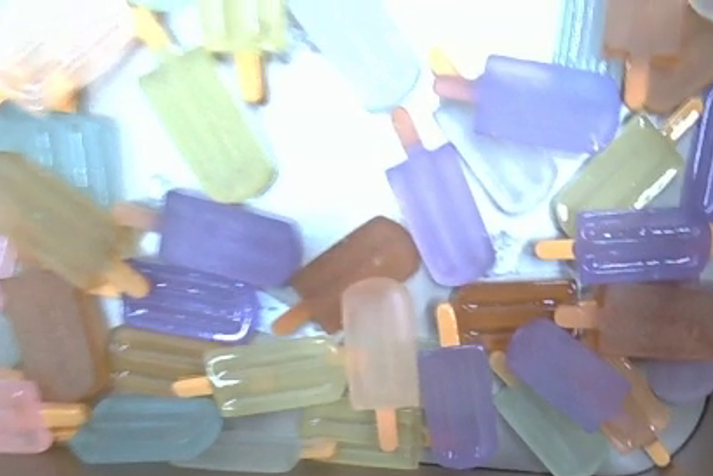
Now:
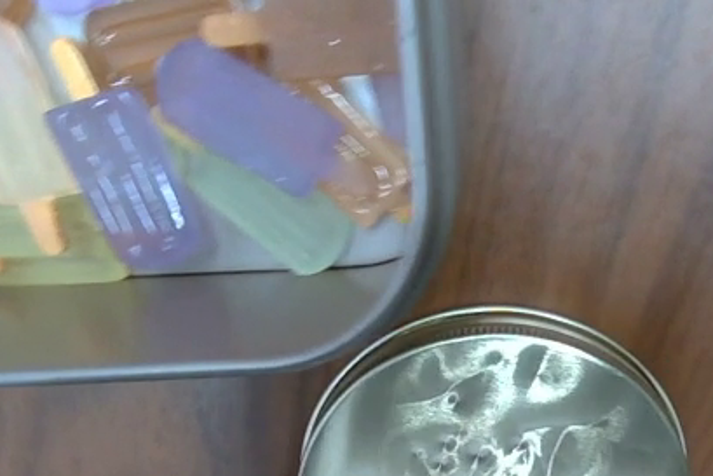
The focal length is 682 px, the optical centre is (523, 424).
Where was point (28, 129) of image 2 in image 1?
[394, 359]
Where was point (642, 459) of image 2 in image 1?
out of view
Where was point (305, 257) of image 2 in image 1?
[567, 469]
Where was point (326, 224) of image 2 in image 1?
[597, 450]
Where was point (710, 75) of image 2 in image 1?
out of view
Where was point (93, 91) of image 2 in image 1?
[455, 342]
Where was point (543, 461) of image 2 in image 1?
out of view
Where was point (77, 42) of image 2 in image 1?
[454, 308]
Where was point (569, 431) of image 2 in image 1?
out of view
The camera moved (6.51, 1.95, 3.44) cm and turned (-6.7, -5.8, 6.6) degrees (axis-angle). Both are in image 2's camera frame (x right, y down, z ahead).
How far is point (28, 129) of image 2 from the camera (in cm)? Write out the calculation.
Match in image 1: (394, 359)
Lens distortion: too large to triangulate
Estimated depth ≈ 10.8 cm
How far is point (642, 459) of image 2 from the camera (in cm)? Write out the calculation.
Match in image 1: out of view, so can't triangulate
Estimated depth ≈ 12.9 cm
